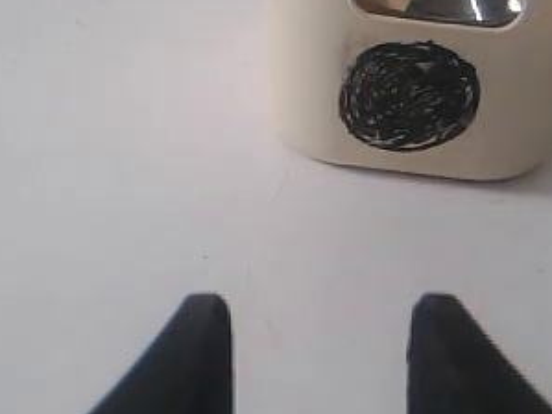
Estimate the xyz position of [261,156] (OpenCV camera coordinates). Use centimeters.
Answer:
(-0.8, -2.7, 47.9)

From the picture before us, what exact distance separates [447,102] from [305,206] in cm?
8.6

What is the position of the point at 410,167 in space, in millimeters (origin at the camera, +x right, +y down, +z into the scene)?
(69, -20, 462)

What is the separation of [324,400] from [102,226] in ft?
0.455

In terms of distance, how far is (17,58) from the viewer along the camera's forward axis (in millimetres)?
547

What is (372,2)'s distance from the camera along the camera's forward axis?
407 millimetres

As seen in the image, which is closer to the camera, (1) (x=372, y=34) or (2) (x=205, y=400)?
(2) (x=205, y=400)

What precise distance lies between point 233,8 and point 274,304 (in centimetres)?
29.4

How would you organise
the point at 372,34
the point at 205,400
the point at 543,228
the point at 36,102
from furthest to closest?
1. the point at 36,102
2. the point at 543,228
3. the point at 372,34
4. the point at 205,400

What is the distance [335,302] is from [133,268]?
89mm

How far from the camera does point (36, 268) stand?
400mm

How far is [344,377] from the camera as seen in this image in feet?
1.185

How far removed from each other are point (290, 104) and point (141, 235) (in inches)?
3.99

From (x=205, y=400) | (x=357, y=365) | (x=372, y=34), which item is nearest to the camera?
(x=205, y=400)

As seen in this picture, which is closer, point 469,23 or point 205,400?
point 205,400

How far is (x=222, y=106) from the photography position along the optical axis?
20.38 inches

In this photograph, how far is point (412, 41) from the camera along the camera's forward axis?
0.413 m

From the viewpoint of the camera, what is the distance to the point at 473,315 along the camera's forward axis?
394mm

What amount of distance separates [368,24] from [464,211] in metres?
0.109

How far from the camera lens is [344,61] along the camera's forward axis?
16.77 inches

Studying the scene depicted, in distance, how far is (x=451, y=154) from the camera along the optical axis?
454 mm

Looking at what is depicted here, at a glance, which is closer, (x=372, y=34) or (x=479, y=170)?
(x=372, y=34)

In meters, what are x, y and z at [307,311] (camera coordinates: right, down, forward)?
(0.013, 0.044, 0.389)
